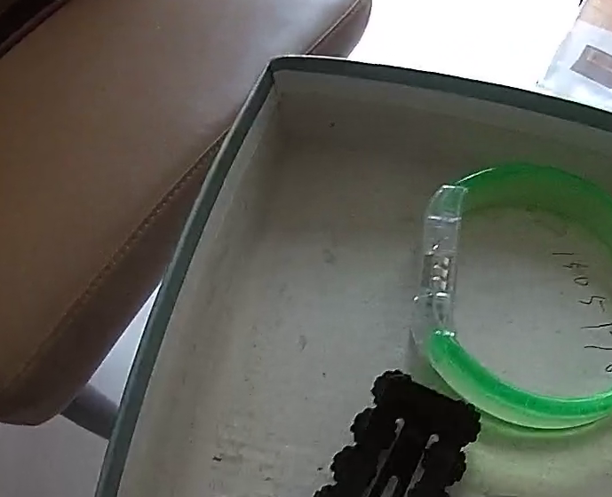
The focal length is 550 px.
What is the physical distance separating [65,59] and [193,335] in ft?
1.392

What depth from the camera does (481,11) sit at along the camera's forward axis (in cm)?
116.5

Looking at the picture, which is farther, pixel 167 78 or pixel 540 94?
pixel 167 78

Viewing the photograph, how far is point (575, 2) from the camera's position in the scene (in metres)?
1.187

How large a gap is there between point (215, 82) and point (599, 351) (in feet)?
1.138

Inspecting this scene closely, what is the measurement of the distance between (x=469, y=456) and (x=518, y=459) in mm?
13

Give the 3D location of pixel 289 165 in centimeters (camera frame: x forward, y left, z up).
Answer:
(17.2, 0.6, 2.6)

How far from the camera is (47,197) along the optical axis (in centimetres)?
36.0

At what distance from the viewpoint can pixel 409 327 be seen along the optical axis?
0.469ft

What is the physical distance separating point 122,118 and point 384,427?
13.60 inches

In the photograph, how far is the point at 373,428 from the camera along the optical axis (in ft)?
0.396

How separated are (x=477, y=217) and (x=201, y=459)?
0.341 ft

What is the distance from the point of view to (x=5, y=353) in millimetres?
305

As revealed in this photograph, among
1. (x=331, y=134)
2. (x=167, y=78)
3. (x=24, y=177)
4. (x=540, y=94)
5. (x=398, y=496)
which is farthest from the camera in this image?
(x=167, y=78)

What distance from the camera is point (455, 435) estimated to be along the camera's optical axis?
0.116 meters

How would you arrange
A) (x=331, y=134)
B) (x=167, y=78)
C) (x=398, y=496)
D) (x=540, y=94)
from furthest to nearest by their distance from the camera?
(x=167, y=78)
(x=331, y=134)
(x=540, y=94)
(x=398, y=496)

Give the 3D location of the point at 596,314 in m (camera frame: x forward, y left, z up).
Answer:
(0.139, -0.081, -0.016)

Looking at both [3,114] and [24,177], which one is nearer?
[24,177]

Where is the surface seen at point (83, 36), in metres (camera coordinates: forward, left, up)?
(0.466, 0.210, 0.209)

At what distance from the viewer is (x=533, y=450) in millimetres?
121

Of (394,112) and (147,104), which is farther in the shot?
(147,104)

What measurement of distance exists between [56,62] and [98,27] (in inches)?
2.06

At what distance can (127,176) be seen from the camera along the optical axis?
0.361m
